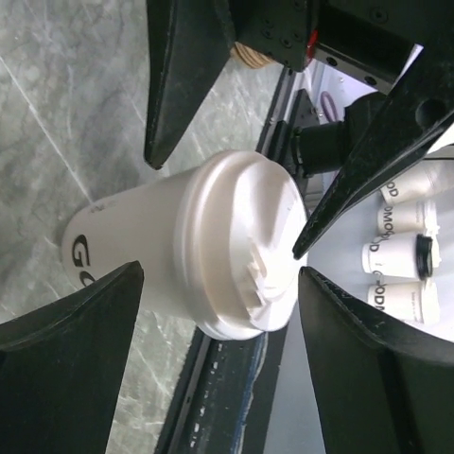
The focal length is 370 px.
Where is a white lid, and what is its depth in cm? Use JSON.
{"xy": [241, 217], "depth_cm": 15.1}
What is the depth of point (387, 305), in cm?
73.9
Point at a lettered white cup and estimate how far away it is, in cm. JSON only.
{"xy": [410, 302], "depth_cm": 70.6}
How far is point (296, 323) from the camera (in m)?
0.463
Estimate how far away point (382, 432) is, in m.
0.069
